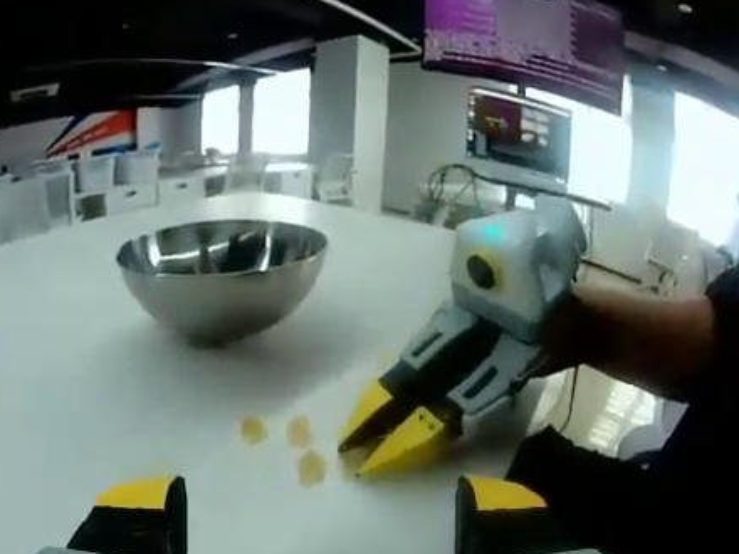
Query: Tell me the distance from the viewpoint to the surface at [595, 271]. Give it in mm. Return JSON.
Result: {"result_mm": 3620}
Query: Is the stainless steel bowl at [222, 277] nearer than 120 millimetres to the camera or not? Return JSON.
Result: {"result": false}
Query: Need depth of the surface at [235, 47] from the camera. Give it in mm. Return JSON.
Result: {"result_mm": 4163}
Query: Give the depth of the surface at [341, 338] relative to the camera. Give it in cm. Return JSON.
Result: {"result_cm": 34.0}
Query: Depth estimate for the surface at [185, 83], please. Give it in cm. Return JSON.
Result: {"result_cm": 526.3}
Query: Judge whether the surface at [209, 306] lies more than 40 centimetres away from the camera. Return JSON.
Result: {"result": false}
